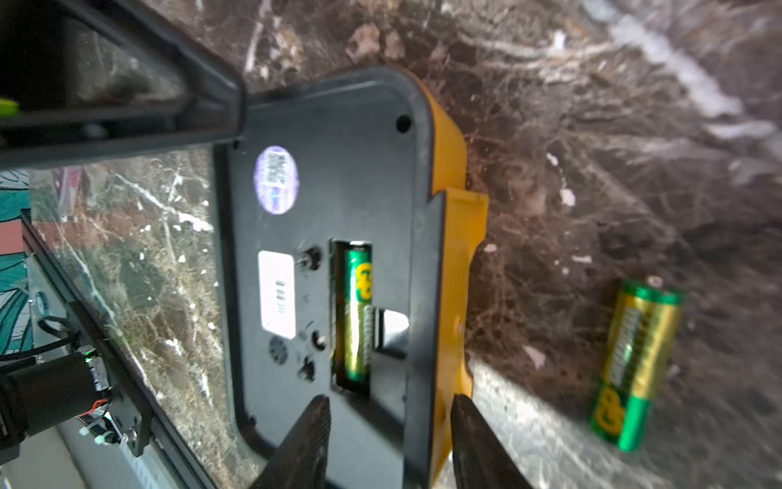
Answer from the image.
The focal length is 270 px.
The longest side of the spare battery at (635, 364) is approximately 1.8 in.
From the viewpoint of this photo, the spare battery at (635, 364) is 3.1 in away.
